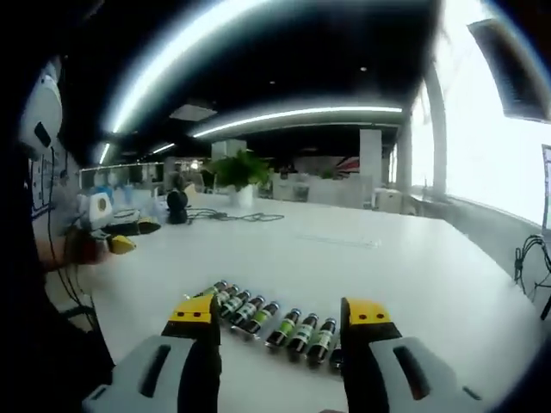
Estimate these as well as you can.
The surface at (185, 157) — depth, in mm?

Depth: 5296 mm.

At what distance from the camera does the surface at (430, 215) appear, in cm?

Looks like 133 cm.

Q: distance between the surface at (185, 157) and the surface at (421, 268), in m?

I get 6.47 m.

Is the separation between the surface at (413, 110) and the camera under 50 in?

no

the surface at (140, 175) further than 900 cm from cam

no

